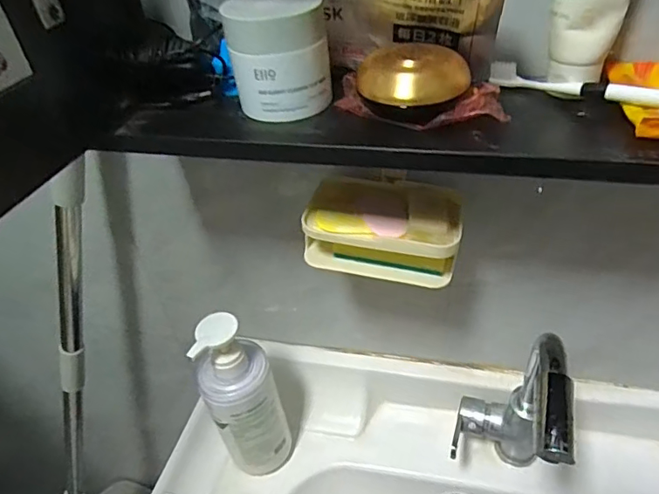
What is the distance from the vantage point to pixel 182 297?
713 millimetres

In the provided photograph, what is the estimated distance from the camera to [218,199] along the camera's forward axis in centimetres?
58.2

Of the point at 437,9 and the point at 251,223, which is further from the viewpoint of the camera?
the point at 251,223

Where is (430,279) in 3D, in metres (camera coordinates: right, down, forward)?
(0.089, 0.029, 0.446)

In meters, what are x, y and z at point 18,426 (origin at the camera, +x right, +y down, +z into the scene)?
(-0.782, 0.455, 1.365)

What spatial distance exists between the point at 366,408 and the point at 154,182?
38.8 cm

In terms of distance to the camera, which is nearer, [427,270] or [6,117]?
[6,117]

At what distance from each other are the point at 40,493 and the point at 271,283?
1.336 m

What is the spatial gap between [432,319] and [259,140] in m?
0.344

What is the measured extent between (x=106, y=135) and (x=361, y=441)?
0.495 m

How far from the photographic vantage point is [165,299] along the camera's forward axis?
28.71 inches

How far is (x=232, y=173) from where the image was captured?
56.5cm

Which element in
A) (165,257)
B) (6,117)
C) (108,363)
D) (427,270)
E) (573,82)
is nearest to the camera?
(6,117)

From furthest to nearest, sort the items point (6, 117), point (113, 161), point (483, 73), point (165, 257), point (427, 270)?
point (165, 257) > point (113, 161) > point (427, 270) > point (483, 73) > point (6, 117)

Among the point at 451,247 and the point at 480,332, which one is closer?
the point at 451,247

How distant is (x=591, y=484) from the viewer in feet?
1.880

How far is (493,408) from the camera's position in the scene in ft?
1.961

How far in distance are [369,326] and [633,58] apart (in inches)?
16.19

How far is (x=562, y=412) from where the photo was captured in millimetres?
377

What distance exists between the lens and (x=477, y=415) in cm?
59.6

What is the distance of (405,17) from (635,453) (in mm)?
554

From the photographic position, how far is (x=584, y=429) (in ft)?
1.980

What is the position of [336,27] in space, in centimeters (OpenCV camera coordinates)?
(0.7, -17.0, 40.3)
